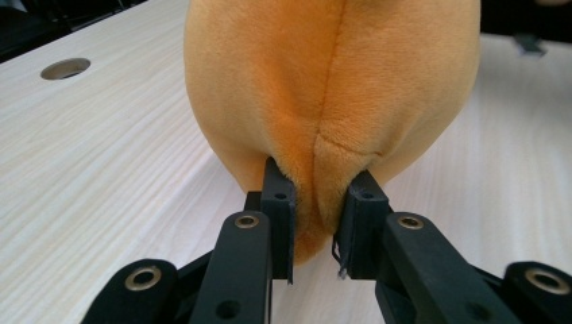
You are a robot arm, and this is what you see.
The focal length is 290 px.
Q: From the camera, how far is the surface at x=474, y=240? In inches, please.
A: 6.4 inches
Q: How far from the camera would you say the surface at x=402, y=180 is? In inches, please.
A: 7.7 inches
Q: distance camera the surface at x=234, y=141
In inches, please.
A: 3.8 inches
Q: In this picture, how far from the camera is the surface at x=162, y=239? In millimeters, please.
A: 169 millimeters
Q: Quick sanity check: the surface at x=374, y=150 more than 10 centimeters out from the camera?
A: no
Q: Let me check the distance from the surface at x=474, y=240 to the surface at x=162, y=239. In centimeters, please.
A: 17.7 centimeters
